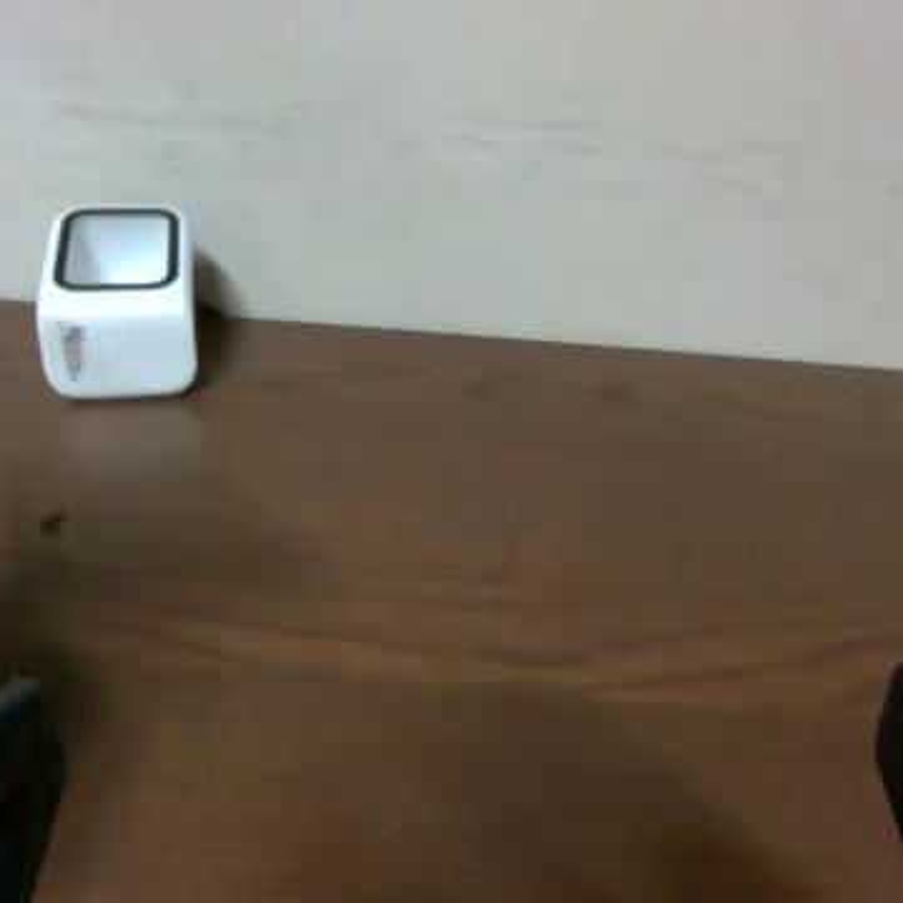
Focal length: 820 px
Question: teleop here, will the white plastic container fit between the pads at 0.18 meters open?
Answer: Yes

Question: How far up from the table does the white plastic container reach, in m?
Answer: 0.085

